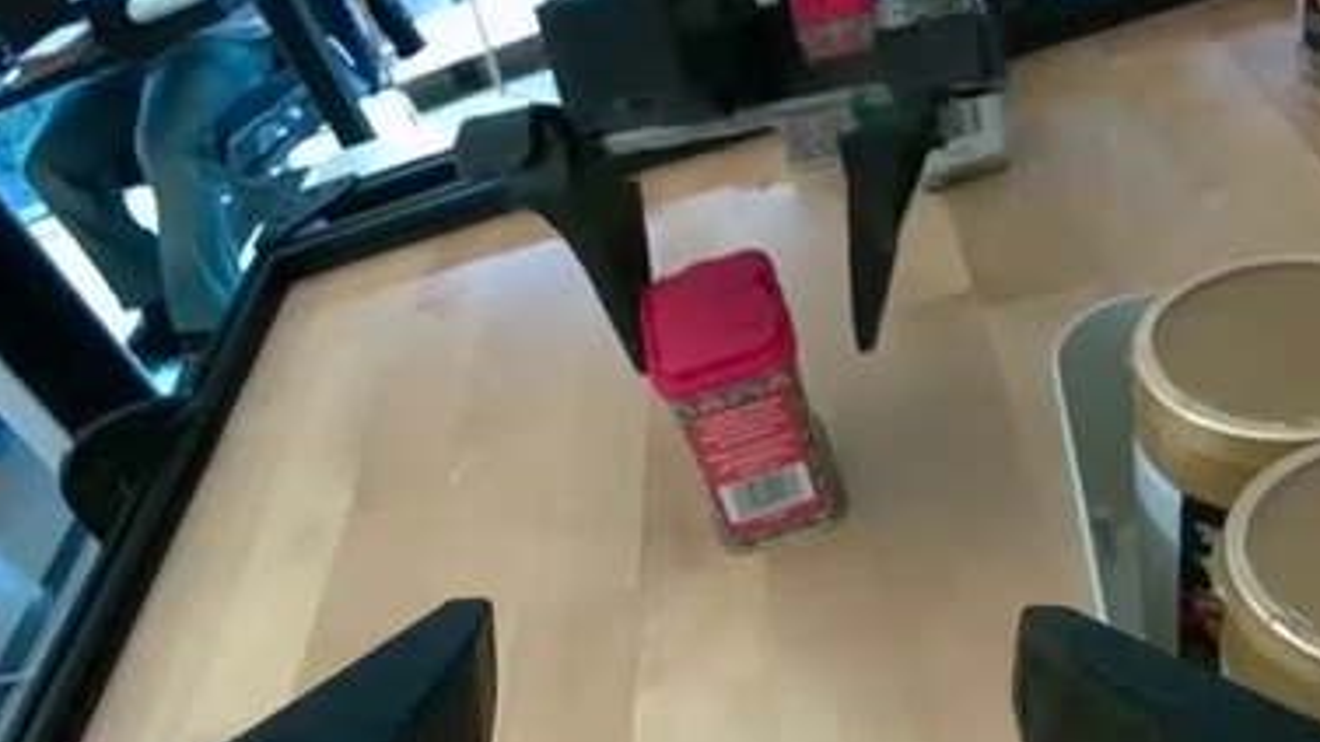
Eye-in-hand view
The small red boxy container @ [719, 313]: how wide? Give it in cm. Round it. 4 centimeters
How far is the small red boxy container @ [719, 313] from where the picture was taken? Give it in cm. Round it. 37 centimeters
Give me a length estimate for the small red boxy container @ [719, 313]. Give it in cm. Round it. 10 centimeters
